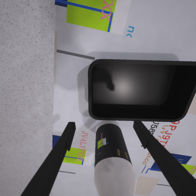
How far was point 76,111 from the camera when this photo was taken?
0.666 feet

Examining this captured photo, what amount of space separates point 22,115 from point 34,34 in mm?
741

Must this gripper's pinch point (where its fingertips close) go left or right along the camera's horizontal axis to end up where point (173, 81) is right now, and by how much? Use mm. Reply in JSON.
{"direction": "right", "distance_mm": 129}

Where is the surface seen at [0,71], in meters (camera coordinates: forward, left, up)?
(0.788, 0.809, 0.218)

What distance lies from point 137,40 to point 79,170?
1.141 feet

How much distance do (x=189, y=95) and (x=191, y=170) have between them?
0.272m

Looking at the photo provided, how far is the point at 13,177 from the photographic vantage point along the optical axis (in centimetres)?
133.1

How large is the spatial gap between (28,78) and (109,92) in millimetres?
885

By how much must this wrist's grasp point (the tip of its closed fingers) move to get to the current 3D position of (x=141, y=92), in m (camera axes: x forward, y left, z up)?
(0.067, -0.075, 0.043)

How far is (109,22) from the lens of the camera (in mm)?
145

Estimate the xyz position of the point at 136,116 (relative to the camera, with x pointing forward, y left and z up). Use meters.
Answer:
(0.169, -0.068, -0.032)

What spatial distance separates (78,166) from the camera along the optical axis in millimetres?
269

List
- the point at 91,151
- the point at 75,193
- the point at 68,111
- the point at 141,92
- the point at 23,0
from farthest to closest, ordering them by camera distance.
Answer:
the point at 23,0
the point at 75,193
the point at 91,151
the point at 68,111
the point at 141,92

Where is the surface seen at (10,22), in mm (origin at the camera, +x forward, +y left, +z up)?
(663, 609, 524)

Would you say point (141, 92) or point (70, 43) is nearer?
point (70, 43)

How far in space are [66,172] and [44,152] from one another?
110.2 centimetres

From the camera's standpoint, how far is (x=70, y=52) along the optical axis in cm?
16.1

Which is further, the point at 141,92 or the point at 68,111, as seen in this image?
the point at 68,111

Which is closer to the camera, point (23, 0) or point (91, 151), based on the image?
point (91, 151)

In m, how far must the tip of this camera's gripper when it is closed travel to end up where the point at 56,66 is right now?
0.132

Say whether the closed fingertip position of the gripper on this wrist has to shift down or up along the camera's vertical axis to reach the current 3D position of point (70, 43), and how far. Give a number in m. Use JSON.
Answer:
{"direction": "up", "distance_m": 0.120}

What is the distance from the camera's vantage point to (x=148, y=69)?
0.166m

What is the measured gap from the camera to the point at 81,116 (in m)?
0.207

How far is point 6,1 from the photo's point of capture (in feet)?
2.034

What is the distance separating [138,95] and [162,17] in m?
0.125

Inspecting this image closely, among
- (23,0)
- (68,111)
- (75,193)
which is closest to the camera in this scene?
(68,111)

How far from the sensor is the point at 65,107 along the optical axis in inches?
7.89
